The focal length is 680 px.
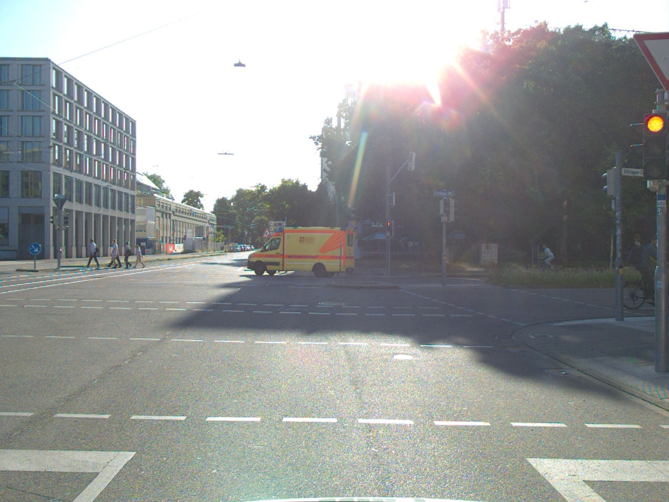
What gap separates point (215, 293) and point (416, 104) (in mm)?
26619

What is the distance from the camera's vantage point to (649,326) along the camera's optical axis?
505 inches

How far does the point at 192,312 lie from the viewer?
1570 cm

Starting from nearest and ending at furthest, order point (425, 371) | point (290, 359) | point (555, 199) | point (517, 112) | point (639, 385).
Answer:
1. point (639, 385)
2. point (425, 371)
3. point (290, 359)
4. point (517, 112)
5. point (555, 199)

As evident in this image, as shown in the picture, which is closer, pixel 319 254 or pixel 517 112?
pixel 319 254

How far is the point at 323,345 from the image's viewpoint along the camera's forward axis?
1106 cm

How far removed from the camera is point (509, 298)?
2034cm

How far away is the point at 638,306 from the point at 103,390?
1531 centimetres

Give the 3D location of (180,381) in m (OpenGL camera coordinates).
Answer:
(-1.80, -1.45, -7.91)

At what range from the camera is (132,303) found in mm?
17725

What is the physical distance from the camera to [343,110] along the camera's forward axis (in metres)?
51.4

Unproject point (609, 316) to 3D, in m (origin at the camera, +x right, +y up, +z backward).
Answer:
(6.40, -1.46, -15.71)

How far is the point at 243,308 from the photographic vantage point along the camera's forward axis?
56.5 ft

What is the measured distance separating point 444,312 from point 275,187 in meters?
62.6

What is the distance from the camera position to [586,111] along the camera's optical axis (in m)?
44.5

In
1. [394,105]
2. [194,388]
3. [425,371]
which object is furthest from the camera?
[394,105]

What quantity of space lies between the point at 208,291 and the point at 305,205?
175 feet

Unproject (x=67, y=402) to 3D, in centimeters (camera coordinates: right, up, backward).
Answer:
(-265, -144, -674)

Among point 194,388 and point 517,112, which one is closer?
point 194,388

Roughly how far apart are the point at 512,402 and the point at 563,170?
1537 inches

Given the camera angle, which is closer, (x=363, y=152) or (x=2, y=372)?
(x=2, y=372)

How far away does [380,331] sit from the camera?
42.7 feet

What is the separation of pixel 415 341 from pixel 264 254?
90.9 ft
